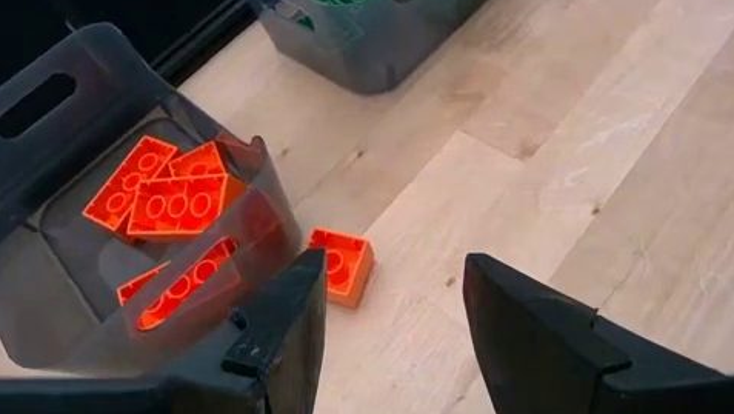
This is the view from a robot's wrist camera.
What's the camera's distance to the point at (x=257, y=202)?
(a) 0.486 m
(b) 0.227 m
(b) 0.227 m
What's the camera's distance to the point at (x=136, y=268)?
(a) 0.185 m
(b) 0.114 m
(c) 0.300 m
(c) 0.300 m
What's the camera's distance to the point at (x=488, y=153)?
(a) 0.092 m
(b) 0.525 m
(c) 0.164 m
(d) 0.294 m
(d) 0.294 m
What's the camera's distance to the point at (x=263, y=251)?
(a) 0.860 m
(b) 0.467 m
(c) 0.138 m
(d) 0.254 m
(d) 0.254 m
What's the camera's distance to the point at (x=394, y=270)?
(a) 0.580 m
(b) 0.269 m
(b) 0.269 m
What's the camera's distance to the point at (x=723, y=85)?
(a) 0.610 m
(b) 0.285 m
(b) 0.285 m
